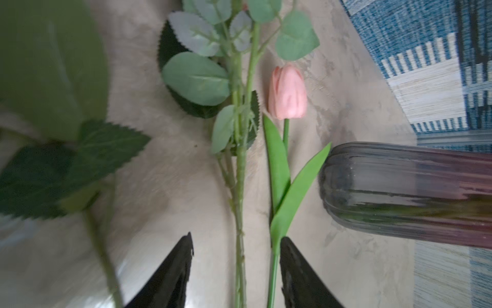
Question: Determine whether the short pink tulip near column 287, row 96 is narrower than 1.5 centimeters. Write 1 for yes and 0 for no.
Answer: 0

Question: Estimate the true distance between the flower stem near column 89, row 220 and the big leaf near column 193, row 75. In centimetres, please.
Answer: 8.9 centimeters.

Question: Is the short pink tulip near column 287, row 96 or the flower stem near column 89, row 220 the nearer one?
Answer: The flower stem.

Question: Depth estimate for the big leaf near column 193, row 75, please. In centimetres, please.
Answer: 9.4 centimeters.

